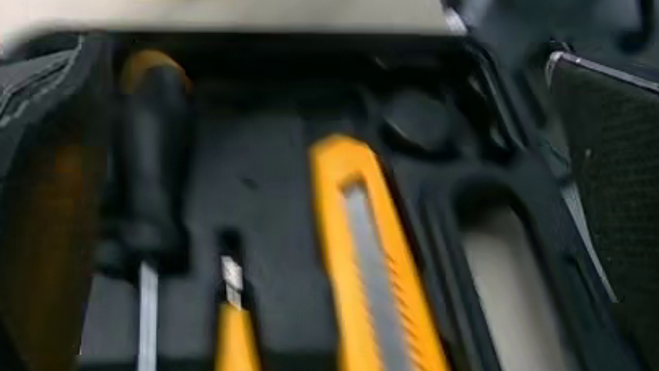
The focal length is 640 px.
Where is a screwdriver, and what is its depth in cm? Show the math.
Pixel: (153, 135)
Opposite edges: (121, 248), (186, 249)
Size in the image = √((186 − 121)² + (249 − 248)²) = 65 px
True size ≈ 2.1 cm
Depth = focal length × true size ÷ size in the image = 640 × 2.1 ÷ 65 = 20.7 cm
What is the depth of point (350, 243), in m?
0.215
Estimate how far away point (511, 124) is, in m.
0.255
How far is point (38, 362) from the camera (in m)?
0.064
